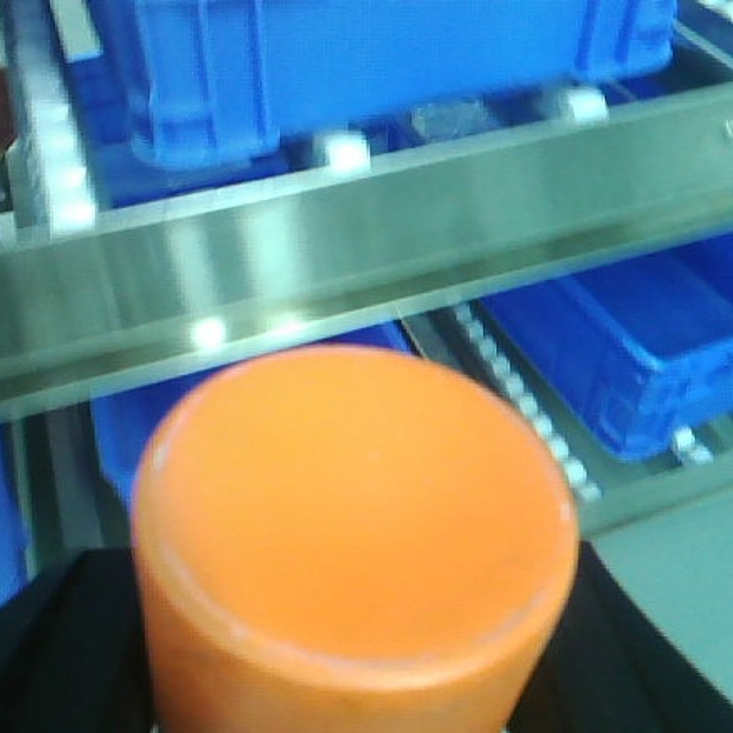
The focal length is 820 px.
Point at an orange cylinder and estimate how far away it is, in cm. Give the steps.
Position in the image: (352, 517)
Opposite edges: (137, 572), (575, 572)
Size in pixels = 575 - 137 = 438 px
Real size ≈ 4.4 cm
Distance = focal length * real size / size in pixels = 820 * 4.4 / 438 = 8.2 cm
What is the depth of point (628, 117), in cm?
47.5
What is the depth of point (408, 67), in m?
0.50
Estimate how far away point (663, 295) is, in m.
1.09
